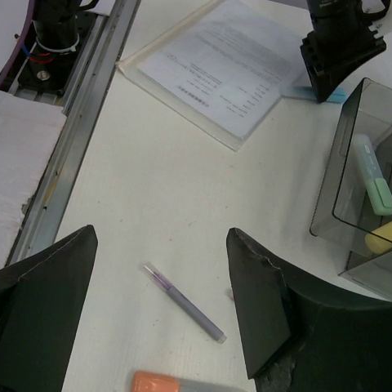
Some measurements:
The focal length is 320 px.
Relative to the spot at (293,375), how far back does the orange highlighter @ (158,380) sit?
A: 22.7cm
B: 79.4cm
C: 42.4cm
D: 148.4cm
A: 22.7cm
From where this photo was taken, how far away is the green highlighter @ (374,175)?
A: 169.5cm
B: 40.8cm
C: 83.2cm
B: 40.8cm
Pick the farther one: the spot at (161,163) or the purple pen @ (184,303).
A: the purple pen @ (184,303)
B: the spot at (161,163)
B: the spot at (161,163)
please estimate depth for the spot at (293,330)
A: 13.9cm
B: 4.1cm
C: 25.6cm
D: 7.5cm
D: 7.5cm
